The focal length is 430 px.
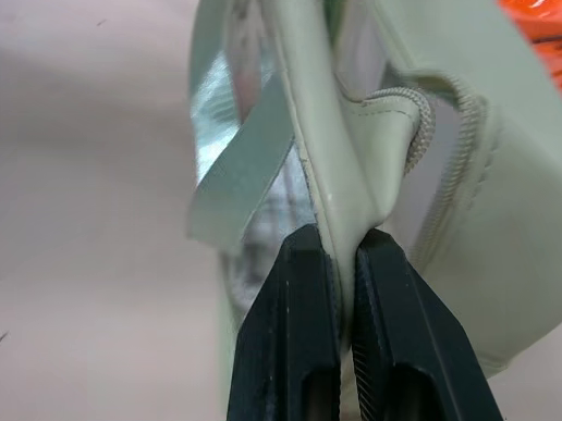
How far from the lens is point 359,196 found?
83mm

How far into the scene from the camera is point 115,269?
0.228 m

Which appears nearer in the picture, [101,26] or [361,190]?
[361,190]

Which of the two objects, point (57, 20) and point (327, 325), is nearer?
point (327, 325)

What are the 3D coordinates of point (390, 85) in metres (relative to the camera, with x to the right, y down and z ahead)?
(0.029, -0.033, 0.110)

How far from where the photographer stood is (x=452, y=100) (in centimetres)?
9.4

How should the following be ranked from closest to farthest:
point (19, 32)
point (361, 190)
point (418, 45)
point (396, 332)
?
point (396, 332) < point (361, 190) < point (418, 45) < point (19, 32)

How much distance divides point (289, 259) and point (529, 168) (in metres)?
0.057

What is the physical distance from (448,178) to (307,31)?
0.158 ft

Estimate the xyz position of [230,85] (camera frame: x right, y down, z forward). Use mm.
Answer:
(-24, -61, 207)

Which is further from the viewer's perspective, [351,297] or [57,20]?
[57,20]

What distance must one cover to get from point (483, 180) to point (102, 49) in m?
0.338

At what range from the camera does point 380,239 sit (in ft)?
0.265

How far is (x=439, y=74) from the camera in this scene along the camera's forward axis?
0.326 ft

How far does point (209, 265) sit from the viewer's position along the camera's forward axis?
236mm

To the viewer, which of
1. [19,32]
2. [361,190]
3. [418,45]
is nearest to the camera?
[361,190]

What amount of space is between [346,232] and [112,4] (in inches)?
15.53

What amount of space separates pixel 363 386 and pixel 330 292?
1.7 centimetres

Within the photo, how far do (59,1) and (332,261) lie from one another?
16.17 inches

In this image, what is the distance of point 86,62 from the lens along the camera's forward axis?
329 millimetres

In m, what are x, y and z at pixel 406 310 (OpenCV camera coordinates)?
(0.020, 0.016, 0.066)

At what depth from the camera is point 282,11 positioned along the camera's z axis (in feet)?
0.342

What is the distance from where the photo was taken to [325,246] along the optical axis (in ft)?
0.256
